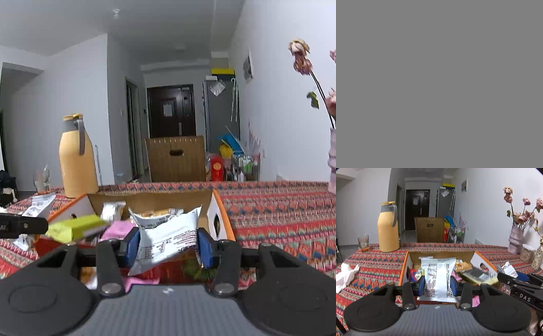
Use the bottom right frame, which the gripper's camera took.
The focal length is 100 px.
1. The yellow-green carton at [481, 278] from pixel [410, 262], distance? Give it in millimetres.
About 274 mm
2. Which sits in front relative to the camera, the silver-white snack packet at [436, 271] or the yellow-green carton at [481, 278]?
The silver-white snack packet
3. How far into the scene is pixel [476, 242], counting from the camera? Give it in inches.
About 63.1 in
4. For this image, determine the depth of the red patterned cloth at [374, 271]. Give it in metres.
About 0.358 m
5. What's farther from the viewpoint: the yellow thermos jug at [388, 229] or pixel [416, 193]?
Pixel [416, 193]
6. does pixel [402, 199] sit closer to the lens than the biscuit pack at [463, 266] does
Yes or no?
No
